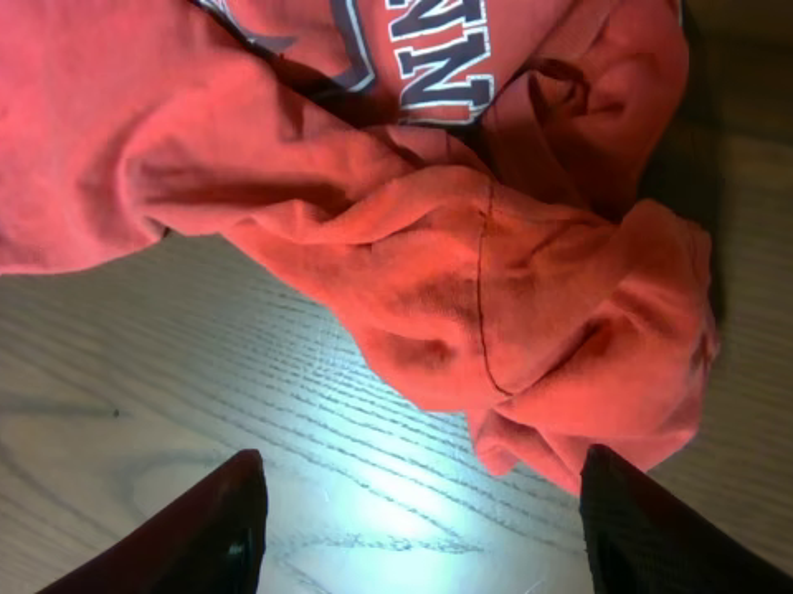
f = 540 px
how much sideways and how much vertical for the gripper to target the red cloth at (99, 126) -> It needs 138 mm left and 42 mm up.
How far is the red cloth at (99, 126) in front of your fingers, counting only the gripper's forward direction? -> 164 mm forward.
